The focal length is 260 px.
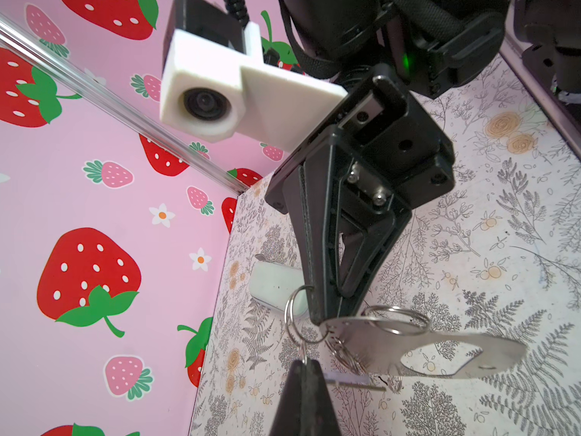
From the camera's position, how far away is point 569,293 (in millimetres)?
222

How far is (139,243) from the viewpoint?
643 mm

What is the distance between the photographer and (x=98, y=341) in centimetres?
52.4

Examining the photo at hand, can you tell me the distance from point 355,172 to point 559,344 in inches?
10.24

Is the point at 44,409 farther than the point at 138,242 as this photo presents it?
No

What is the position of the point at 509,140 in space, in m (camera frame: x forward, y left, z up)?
(0.319, -0.286, 0.094)

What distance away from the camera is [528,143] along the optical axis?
300 millimetres

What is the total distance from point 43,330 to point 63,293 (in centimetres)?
6.4

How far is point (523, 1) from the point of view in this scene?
0.753 ft

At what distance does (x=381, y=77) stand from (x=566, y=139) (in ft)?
1.045

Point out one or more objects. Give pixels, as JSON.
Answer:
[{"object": "keyring", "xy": [467, 352]}]

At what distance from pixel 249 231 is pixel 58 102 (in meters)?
0.510

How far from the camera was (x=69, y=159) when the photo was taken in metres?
0.607

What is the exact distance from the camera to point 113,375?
520mm

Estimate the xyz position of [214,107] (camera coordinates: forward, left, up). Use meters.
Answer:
(0.119, 0.034, 0.046)

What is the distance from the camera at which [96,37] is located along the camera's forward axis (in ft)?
1.942

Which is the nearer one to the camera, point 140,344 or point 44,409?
point 44,409

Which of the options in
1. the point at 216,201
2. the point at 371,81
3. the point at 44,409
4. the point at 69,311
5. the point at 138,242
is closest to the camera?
the point at 371,81
